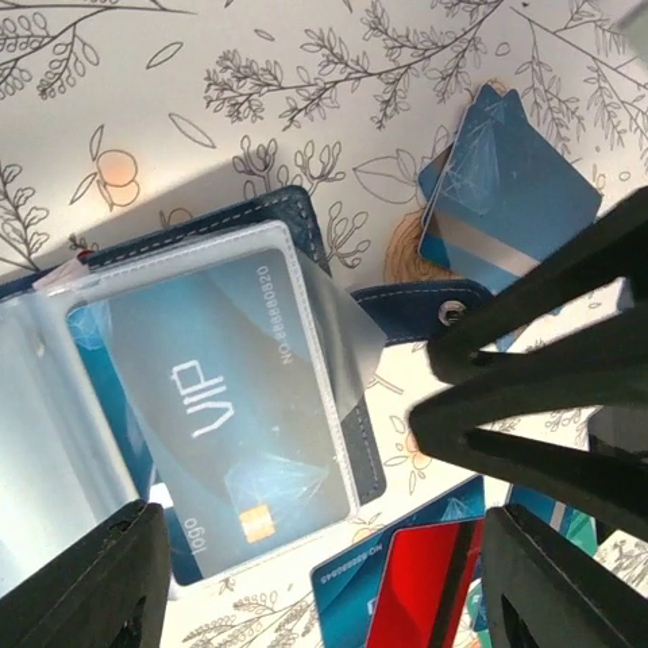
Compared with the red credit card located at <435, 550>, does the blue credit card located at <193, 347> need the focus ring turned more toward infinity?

no

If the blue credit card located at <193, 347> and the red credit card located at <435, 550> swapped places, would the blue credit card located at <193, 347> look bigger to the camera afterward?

no

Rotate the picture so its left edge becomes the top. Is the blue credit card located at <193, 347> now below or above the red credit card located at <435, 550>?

above

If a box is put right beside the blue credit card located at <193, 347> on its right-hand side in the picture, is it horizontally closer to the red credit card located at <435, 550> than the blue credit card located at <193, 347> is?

yes

